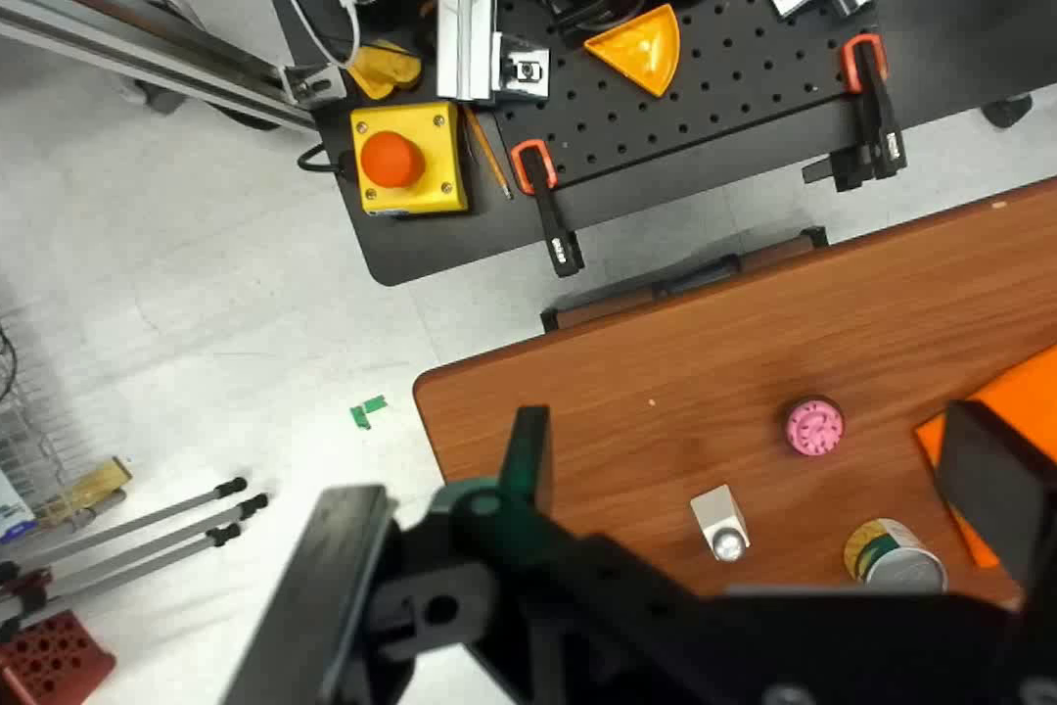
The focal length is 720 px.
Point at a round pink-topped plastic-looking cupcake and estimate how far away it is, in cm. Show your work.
Pixel: (815, 427)
Opposite edges: (784, 427), (844, 427)
Apparent size = 844 - 784 = 60 px
Actual size ≈ 4.8 cm
Distance from the camera = focal length × actual size / apparent size = 720 × 4.8 / 60 = 57.6 cm
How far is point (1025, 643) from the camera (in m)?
0.076
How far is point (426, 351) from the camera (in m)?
1.363
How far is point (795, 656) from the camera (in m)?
0.076
